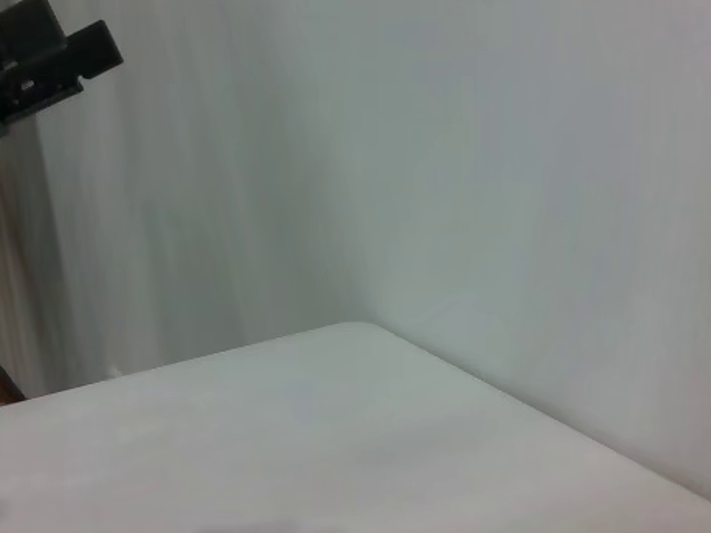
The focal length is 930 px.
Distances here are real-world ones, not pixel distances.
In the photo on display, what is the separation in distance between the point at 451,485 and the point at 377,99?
0.32 meters

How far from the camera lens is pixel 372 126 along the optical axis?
77.2 cm

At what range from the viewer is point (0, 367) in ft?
7.69

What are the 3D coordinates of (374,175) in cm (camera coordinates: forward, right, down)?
(78.6, 1.6, -7.6)

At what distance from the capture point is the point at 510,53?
2.035ft

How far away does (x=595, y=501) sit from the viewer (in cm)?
57.0

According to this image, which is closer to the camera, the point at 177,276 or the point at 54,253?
the point at 177,276

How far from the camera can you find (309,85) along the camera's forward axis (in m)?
0.84

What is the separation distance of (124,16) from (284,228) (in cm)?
41.7

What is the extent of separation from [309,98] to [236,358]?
24.6cm

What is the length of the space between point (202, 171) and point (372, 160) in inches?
13.84

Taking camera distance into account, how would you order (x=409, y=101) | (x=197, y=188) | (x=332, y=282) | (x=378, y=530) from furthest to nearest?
1. (x=197, y=188)
2. (x=332, y=282)
3. (x=409, y=101)
4. (x=378, y=530)

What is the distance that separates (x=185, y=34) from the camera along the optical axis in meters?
1.04

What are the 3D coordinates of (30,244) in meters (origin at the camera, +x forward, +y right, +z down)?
(1.833, -0.640, -0.044)

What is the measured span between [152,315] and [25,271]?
706mm

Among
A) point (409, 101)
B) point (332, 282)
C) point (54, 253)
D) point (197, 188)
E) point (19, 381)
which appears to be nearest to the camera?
point (409, 101)

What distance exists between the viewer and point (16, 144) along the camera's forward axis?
1.74 metres

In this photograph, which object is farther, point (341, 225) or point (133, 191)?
point (133, 191)

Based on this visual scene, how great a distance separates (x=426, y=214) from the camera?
73.8 cm

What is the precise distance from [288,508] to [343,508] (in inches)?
1.29

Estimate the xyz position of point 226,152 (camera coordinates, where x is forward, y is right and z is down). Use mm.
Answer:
(1015, -140, -124)

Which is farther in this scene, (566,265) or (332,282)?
(332,282)

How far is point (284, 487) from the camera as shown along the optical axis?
591 mm
